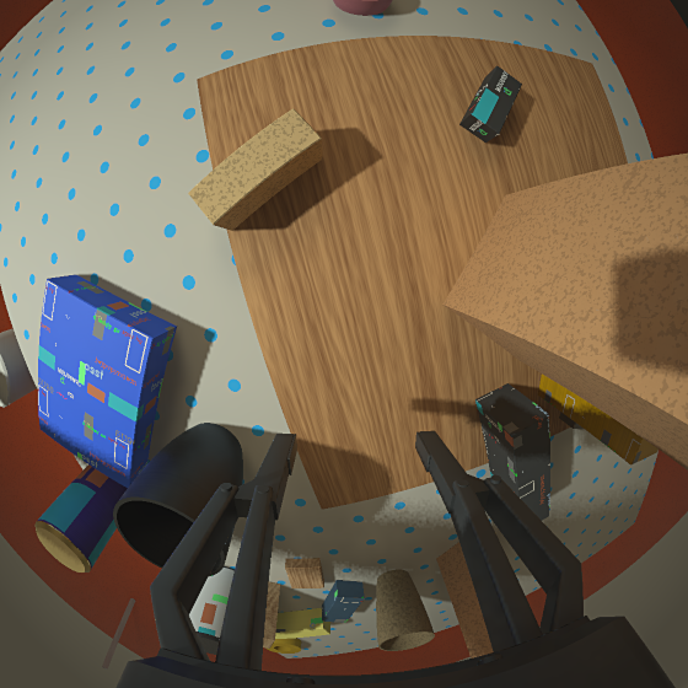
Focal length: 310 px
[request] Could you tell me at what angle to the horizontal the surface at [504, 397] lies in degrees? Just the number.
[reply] 90
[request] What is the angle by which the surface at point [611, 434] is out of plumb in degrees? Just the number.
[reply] 0
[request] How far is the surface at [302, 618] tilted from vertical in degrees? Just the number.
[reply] 0
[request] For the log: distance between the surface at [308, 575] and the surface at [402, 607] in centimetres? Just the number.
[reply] 11.5
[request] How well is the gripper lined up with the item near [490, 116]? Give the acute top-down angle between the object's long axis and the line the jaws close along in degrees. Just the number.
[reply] 62
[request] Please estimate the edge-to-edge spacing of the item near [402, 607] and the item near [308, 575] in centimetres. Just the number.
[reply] 6.6
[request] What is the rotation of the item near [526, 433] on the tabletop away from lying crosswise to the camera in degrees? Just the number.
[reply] 68
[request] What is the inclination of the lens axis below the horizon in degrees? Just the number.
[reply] 75
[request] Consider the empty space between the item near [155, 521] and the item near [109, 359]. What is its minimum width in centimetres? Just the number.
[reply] 2.7
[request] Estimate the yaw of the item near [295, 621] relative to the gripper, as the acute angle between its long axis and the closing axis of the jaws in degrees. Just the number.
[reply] 19
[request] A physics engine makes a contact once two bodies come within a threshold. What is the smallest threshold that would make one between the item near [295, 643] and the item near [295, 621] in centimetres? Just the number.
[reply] 7.0
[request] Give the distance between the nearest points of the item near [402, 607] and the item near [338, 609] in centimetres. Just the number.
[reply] 1.5
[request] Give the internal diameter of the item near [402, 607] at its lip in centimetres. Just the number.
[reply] 6.1
